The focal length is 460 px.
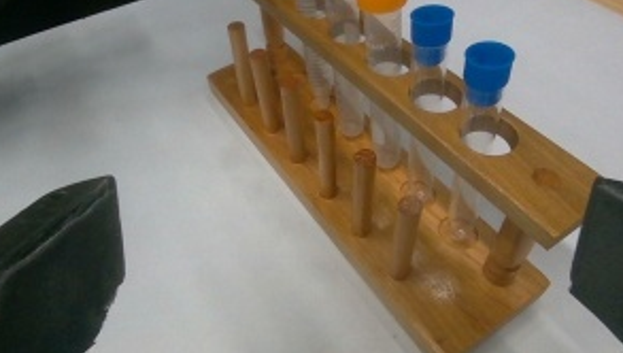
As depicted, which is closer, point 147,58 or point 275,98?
point 275,98

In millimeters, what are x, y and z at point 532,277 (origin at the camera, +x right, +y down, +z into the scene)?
(104, 48, 221)

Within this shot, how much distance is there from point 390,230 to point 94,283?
0.178 meters

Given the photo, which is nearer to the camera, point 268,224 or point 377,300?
point 377,300

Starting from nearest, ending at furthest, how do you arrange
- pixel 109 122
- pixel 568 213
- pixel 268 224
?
pixel 568 213
pixel 268 224
pixel 109 122

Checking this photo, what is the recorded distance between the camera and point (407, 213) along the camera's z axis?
0.181 m

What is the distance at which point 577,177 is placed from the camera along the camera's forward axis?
169 millimetres

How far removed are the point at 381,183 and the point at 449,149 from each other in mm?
80

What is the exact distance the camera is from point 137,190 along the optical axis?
284 mm

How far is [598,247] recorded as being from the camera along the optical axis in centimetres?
7.8

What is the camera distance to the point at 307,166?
0.884 ft

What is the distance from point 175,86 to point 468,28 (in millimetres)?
237

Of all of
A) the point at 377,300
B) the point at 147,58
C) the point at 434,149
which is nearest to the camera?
the point at 434,149

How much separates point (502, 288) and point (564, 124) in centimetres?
14.2

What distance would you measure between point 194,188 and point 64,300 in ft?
0.708

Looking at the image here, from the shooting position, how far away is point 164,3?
423 millimetres

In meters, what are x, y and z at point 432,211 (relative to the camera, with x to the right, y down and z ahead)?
(0.064, 0.018, 0.247)

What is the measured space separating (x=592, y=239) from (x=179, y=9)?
408mm

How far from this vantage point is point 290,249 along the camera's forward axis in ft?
0.830

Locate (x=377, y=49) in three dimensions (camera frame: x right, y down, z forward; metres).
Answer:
(0.029, -0.057, 0.206)

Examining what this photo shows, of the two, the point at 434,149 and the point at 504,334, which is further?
the point at 504,334

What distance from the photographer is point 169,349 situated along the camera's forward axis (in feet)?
0.724

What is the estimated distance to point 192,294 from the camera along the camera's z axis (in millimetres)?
238
